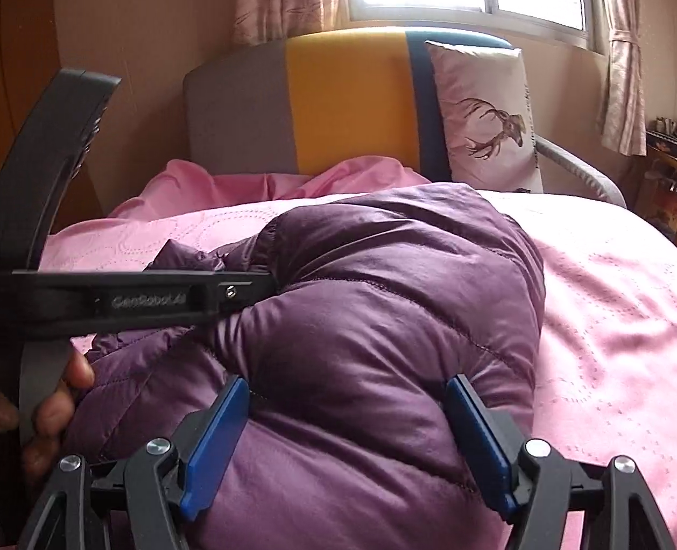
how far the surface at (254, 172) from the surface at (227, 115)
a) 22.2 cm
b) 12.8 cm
a) 22.2 cm
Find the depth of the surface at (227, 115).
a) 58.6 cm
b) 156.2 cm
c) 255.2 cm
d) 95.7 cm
d) 95.7 cm
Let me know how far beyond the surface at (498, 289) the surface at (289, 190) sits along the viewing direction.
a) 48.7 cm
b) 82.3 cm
b) 82.3 cm
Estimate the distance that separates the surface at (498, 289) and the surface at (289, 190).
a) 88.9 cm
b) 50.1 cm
a) 88.9 cm
